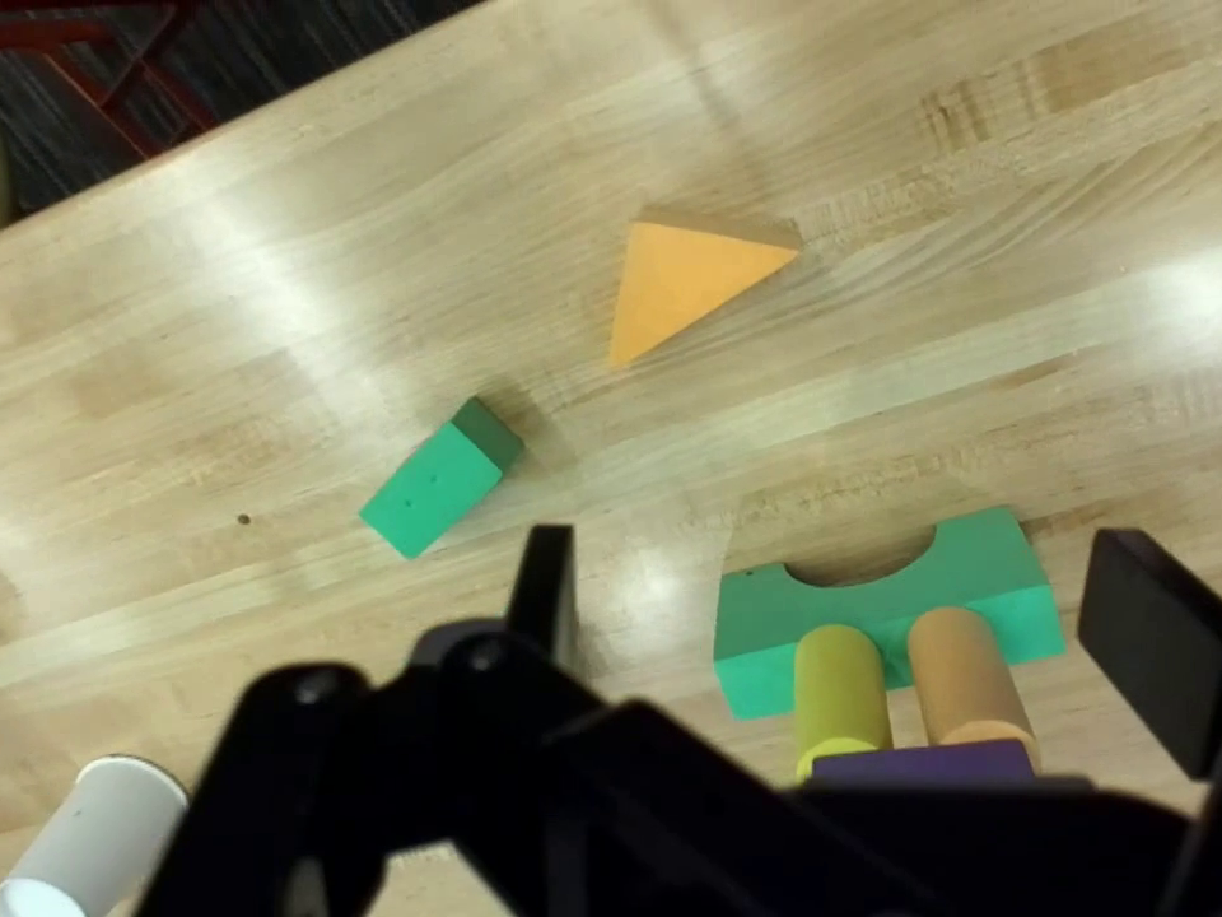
Left/right direction to push the orange wedge to the small green arch: left.
Looking at the image, the small green arch is positioned relative to the orange wedge in this vertical direction: down.
